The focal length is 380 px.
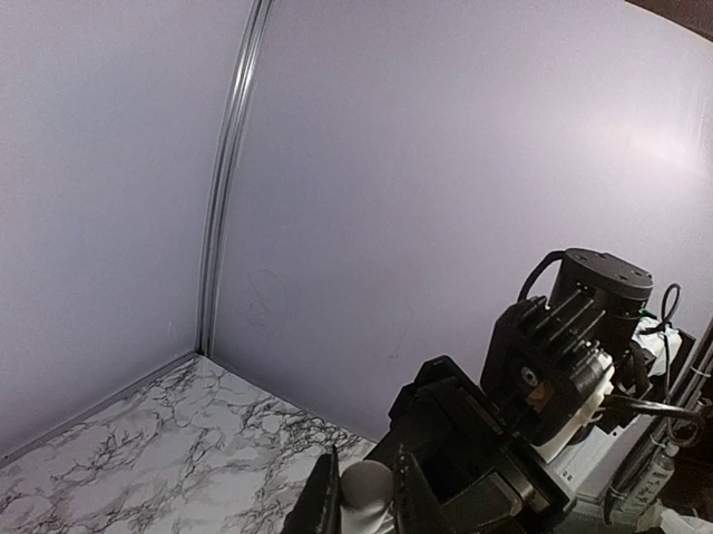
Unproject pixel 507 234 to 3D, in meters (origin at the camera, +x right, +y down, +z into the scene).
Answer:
(0.237, -0.066, 0.588)

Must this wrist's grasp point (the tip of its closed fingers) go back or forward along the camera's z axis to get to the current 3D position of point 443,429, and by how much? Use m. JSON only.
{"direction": "forward", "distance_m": 0.055}

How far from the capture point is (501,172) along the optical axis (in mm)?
569

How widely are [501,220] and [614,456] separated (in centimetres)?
54.8

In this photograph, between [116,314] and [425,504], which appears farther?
[116,314]

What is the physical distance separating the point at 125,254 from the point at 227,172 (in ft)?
0.909

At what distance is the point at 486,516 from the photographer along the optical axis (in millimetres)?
117

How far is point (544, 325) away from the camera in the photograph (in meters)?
0.095

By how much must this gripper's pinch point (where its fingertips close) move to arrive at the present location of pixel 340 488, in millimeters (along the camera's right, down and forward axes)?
(-6, -4, -17)

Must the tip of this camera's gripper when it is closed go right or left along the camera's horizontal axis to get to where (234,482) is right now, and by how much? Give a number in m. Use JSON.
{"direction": "left", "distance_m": 0.212}

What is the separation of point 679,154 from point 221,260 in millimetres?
931

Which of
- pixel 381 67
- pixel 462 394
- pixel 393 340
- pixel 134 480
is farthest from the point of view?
pixel 393 340

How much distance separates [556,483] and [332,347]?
64.4cm

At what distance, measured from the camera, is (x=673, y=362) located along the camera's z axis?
1.149 feet

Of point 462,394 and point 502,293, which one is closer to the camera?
point 462,394

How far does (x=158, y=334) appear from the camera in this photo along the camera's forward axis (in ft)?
2.374

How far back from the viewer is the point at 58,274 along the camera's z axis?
1.501 feet

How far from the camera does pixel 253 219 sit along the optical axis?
75.5cm

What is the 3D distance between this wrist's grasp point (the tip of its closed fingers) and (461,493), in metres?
0.057

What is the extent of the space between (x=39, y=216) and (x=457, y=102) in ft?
2.217

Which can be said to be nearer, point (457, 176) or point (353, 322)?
point (457, 176)

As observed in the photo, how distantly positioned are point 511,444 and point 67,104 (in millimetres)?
624

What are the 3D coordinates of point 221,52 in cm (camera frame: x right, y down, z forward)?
(-27.8, -43.2, 61.2)

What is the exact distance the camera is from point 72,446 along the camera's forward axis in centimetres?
45.9

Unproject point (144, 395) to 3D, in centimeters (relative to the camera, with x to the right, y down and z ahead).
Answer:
(-43.9, 24.3, 63.9)

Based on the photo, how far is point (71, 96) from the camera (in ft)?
1.252

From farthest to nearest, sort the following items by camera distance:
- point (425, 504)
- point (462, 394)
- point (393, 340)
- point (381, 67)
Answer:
point (393, 340) > point (381, 67) > point (462, 394) > point (425, 504)
